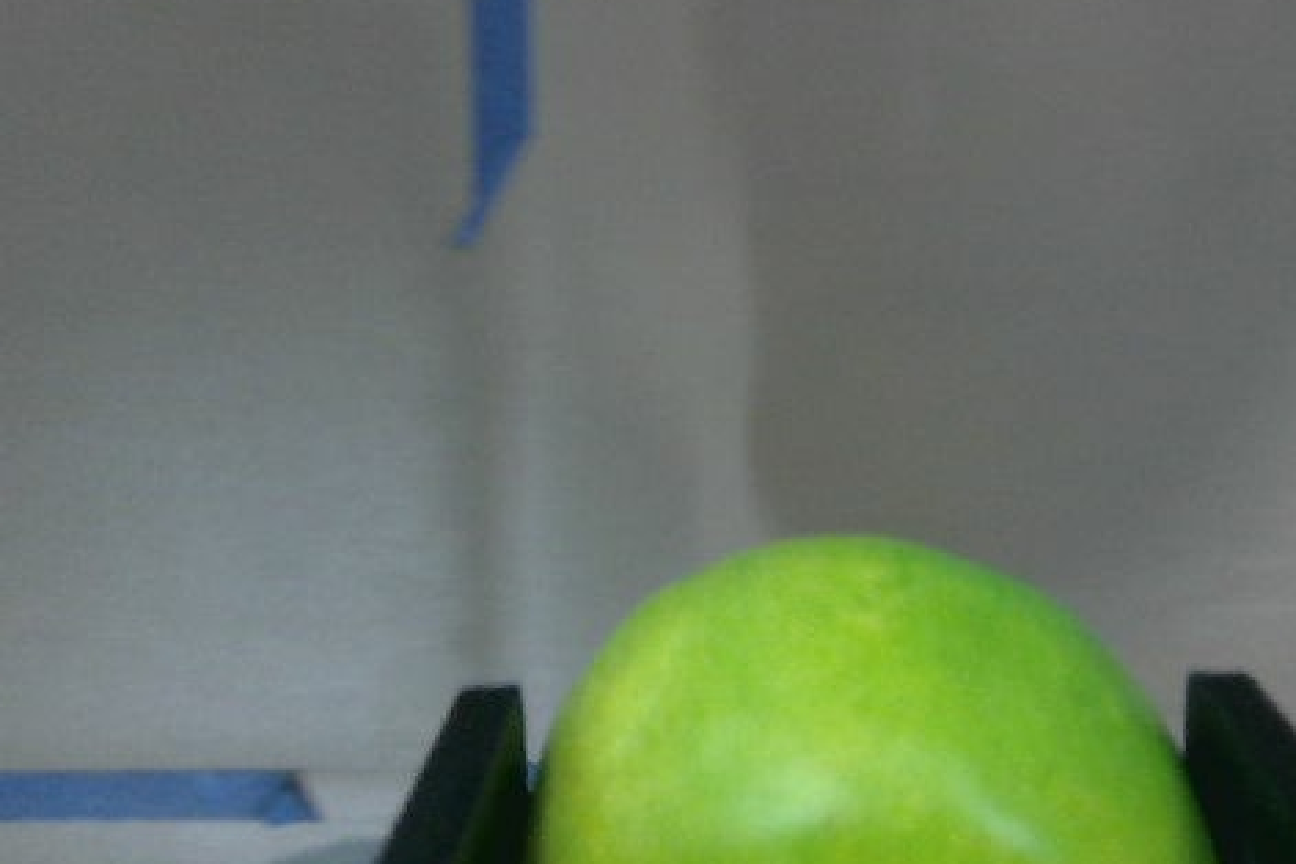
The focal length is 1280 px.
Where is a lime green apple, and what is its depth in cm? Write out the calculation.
Pixel: (837, 733)
Endpoints: (551, 731), (1165, 731)
Span in the image = 1165 - 551 = 614 px
Physical span ~ 7.8 cm
Depth = focal length * physical span / span in the image = 1280 * 7.8 / 614 = 16.3 cm
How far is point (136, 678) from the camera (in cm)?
22.5
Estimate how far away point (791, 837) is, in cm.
14.8
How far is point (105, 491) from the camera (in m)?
0.219
